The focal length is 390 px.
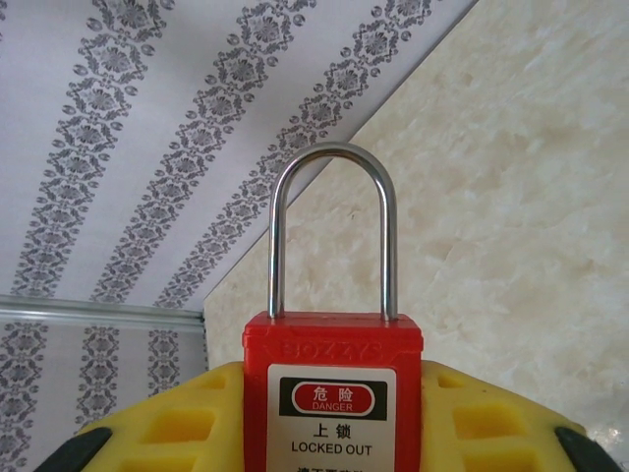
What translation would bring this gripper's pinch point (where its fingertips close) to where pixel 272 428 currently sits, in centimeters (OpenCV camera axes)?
(-0.9, 0.3, -1.4)

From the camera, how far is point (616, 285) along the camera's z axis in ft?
1.028

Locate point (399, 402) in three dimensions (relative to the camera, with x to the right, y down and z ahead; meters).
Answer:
(0.018, 0.034, 0.081)

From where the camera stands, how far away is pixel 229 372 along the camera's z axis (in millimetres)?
85

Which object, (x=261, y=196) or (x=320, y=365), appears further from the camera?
(x=261, y=196)

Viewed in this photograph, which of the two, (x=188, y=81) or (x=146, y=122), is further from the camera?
(x=146, y=122)

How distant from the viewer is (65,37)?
1.359 ft

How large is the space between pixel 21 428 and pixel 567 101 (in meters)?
0.929

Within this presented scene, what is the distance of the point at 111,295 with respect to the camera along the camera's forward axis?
82.7 cm

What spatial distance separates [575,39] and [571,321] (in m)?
0.272

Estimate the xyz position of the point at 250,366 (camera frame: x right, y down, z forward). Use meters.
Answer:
(-0.014, 0.026, 0.081)

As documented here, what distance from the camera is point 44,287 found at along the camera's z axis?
29.48 inches

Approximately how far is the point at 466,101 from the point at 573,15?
124 millimetres

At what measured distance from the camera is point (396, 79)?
21.72 inches

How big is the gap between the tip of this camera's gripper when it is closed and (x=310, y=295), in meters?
0.531

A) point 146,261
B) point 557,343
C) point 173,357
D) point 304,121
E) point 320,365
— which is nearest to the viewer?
point 320,365

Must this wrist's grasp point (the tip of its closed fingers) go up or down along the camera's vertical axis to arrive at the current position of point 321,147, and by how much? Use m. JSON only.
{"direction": "up", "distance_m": 0.057}

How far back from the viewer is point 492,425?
0.071 m

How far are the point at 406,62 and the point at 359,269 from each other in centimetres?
29.6

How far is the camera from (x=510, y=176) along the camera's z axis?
401 mm

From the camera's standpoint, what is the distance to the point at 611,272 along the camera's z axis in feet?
1.043

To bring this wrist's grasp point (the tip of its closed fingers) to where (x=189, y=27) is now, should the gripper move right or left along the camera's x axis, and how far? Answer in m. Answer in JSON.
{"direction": "left", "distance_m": 0.143}

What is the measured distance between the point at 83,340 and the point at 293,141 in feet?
2.005

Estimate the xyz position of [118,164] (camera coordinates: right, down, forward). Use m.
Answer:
(-0.288, -0.111, 0.564)

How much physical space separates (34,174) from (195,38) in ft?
1.012

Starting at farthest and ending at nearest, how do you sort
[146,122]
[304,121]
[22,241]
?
1. [22,241]
2. [304,121]
3. [146,122]
